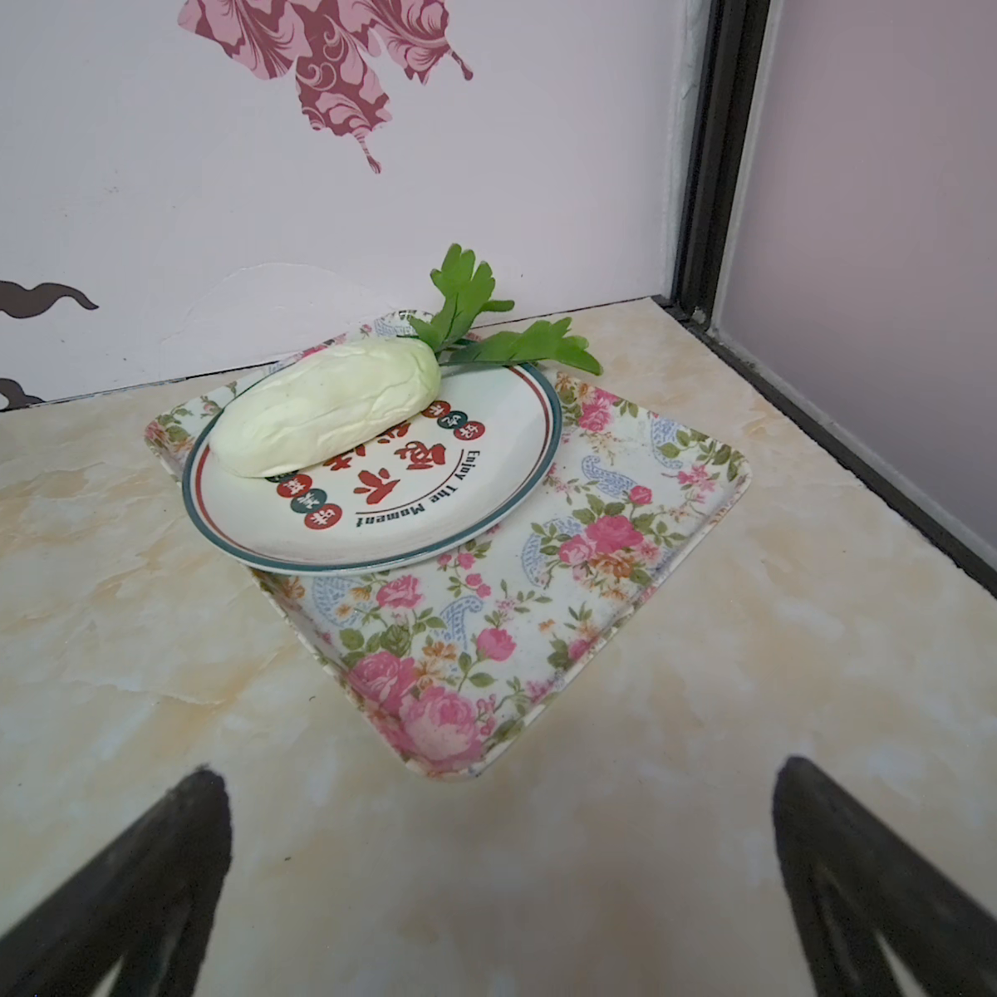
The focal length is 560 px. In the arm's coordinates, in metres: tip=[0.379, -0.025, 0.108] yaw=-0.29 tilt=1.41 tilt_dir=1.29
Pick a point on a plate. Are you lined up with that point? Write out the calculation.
Plate: pixel (390, 503)
Where the gripper would land if lowered straight down: (529, 992)
Gap right in the image ≈ -0.066 m
Gap up in the image ≈ 0.184 m
Image right, in the arm's axes = (cos(yaw), sin(yaw)) = (cos(-0.29), sin(-0.29)) = (0.958, -0.286)
Image up, in the arm's axes = (-sin(yaw), cos(yaw)) = (0.286, 0.958)
Move = gap right × image right + gap up × image up = -0.066 × (0.958, -0.286) + 0.184 × (0.286, 0.958) = (-0.011, 0.195) m
New position = tip + move = (0.379, -0.025) + (-0.011, 0.195) = (0.368, 0.170) m
Distance to move = √((-0.011)² + 0.195²) = 0.195 m
Lined up (within 0.02 m)? 0.195 ≥ 0.02, so no
